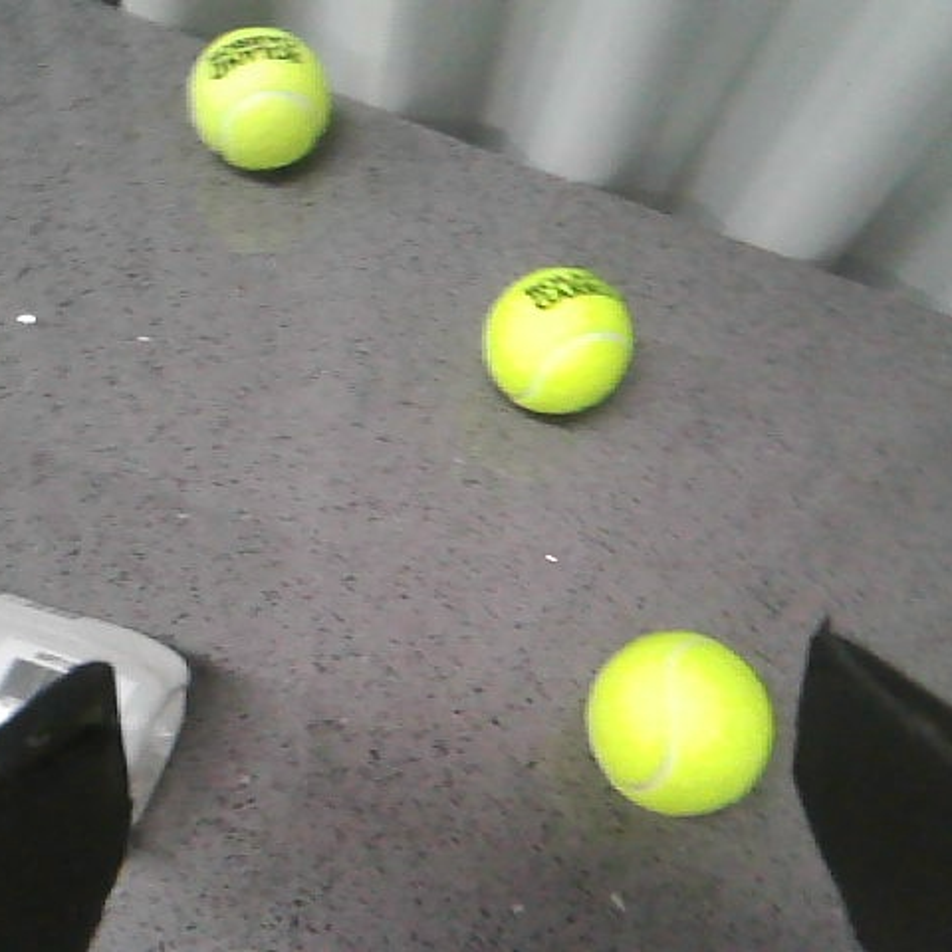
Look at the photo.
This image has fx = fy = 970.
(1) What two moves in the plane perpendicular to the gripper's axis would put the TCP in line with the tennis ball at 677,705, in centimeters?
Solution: The alignment correction needed for the tennis ball at 677,705 in the gripper frame is 7.8 cm to the right and 13.5 cm down.
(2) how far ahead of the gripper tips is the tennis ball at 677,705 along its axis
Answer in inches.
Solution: Moving straight along its axis, the tool tip reaches the level of the tennis ball at 677,705 after 7.7 in.
